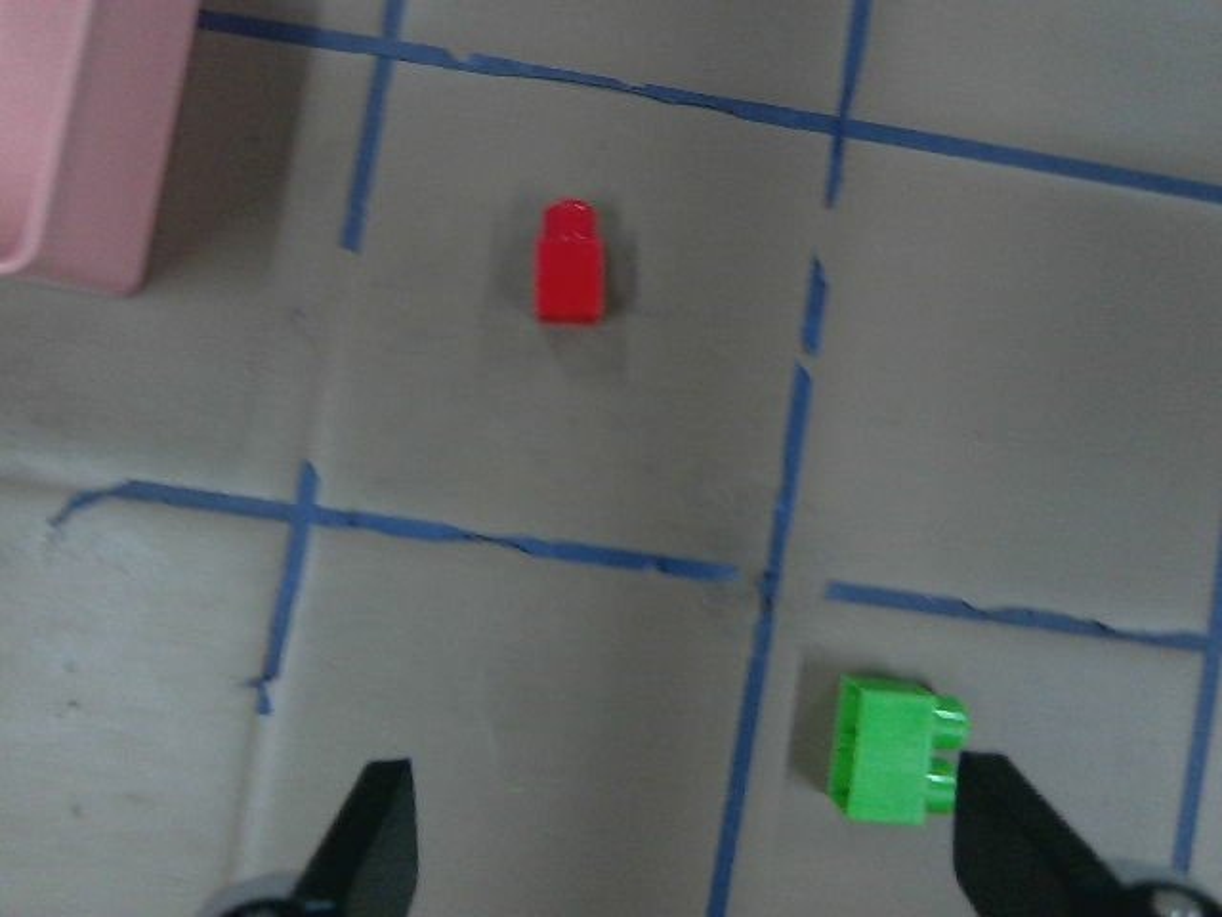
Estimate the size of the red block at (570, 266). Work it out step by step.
Real size ≈ 6.0 cm
Endpoints: (570, 201), (570, 321)
Apparent size = 321 − 201 = 120 px
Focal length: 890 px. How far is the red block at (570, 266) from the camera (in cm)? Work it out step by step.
Distance from the camera = focal length × real size ÷ apparent size = 890 × 6.0 ÷ 120 = 44.5 cm
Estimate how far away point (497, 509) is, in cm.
44.7
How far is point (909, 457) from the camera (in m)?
0.458
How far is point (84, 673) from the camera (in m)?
0.436
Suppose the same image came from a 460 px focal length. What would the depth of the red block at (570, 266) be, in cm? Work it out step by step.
Distance from the camera = focal length × real size ÷ apparent size = 460 × 6.0 ÷ 120 = 23.0 cm
